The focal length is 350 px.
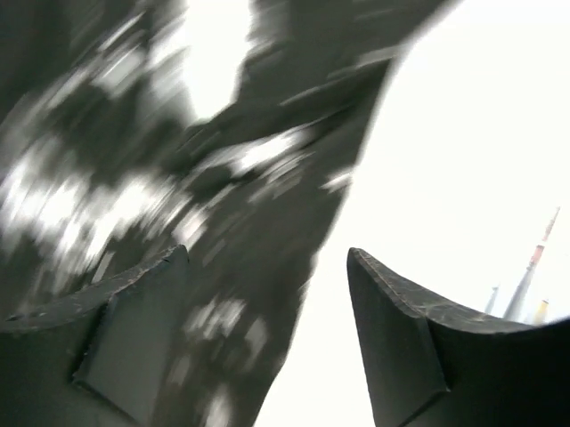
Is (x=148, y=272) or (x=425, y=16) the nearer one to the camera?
(x=148, y=272)

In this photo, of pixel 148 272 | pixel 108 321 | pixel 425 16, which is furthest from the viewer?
pixel 425 16

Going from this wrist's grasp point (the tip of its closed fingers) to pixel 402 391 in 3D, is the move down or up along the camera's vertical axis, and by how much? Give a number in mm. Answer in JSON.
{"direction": "down", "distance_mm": 26}

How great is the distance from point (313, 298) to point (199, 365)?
10.2 cm

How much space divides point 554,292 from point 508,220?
0.218 feet

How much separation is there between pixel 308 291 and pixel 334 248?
0.039m

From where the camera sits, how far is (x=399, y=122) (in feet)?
0.852

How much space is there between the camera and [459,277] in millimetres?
266

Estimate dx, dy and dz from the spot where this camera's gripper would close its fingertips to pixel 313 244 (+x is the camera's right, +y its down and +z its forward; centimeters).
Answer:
(3.2, 0.4, 11.7)

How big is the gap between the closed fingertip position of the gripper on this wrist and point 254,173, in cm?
12.1

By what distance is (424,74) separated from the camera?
0.256m

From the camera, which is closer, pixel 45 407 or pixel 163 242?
pixel 45 407

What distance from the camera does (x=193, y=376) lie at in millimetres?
269

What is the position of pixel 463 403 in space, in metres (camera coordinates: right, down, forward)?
(0.033, 0.033, 0.061)

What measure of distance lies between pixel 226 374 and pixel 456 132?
0.256 meters

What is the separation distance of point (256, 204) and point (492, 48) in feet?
0.679

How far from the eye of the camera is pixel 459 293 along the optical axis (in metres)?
0.268

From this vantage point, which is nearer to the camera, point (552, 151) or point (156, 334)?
point (156, 334)

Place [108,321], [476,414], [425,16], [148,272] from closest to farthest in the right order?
[476,414], [108,321], [148,272], [425,16]

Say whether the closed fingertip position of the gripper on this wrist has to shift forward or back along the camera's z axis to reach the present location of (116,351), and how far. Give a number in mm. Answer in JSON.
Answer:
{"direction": "back", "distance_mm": 60}

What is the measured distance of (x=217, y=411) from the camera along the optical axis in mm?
276

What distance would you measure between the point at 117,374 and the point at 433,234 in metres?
0.238

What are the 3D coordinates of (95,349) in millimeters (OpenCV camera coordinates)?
(-42, 30, 80)

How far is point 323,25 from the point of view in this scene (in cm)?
24.6

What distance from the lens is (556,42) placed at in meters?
0.251

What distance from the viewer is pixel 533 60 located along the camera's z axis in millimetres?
252

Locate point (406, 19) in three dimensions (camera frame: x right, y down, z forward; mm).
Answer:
(93, -144, 251)
